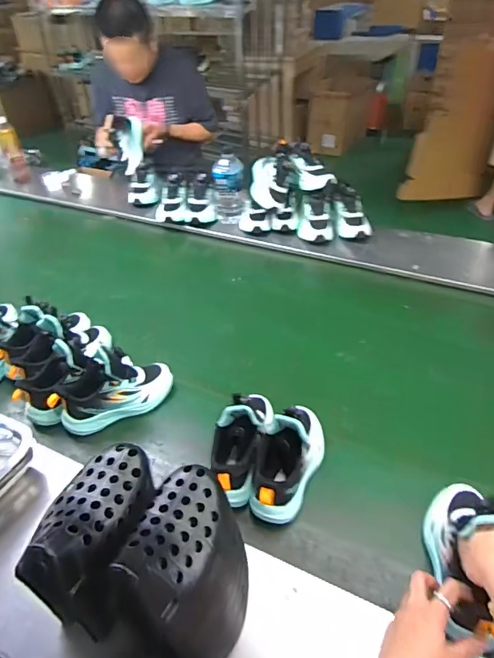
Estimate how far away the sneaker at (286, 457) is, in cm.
68.3
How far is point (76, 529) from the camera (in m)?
0.47
